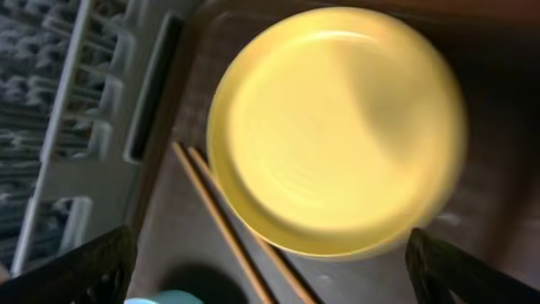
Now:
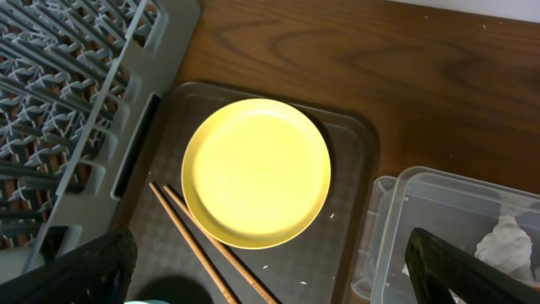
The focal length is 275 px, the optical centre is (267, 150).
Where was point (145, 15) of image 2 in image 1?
out of view
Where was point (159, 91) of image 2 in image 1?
[181, 10]
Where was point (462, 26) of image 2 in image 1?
out of view
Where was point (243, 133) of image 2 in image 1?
[300, 71]
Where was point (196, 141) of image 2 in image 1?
[229, 84]
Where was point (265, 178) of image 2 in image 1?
[333, 145]
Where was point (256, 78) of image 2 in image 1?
out of view
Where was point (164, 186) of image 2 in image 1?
[192, 148]
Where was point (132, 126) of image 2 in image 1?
[144, 63]
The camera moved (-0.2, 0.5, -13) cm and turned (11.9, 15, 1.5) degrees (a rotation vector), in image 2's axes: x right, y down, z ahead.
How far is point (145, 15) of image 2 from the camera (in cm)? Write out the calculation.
In image 1: out of view, so can't triangulate
Depth: about 33.9 cm
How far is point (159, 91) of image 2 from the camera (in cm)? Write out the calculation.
In image 1: (181, 10)
Lens distortion: small
Without the rotation = (181, 10) rotated by (-11.9, -15, -1.5) degrees = (101, 67)
Parallax in x = 101 - 159 = -58 px
Pixels from centre = 101 - 267 = -166 px
Depth = (focal length * move right - pixels from centre * move ahead) / parallax = (275 * (-0.2) - (-166) * (-13)) / (-58) = (-55 - 2158) / (-58) = -2213 / (-58) = 38.2 cm
